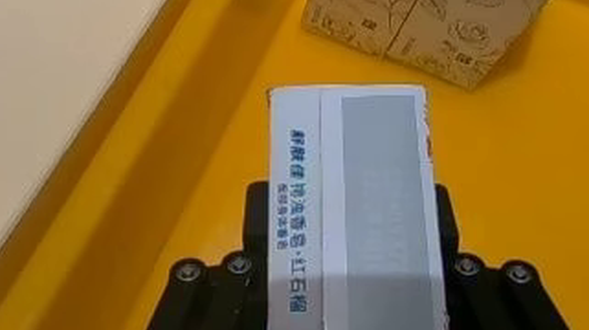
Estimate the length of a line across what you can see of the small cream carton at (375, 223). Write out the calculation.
True size ≈ 3.4 cm
Edges: (269, 225), (440, 223)
Apparent size = √((440 − 269)² + (225 − 223)²) = 171 px
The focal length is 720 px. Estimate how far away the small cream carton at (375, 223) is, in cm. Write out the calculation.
Depth = focal length × true size ÷ apparent size = 720 × 3.4 ÷ 171 = 14.3 cm
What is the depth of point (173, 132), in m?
0.203
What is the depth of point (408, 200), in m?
0.146
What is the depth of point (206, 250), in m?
0.239
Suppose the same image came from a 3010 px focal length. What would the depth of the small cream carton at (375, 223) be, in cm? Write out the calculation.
Depth = focal length × true size ÷ apparent size = 3010 × 3.4 ÷ 171 = 59.8 cm
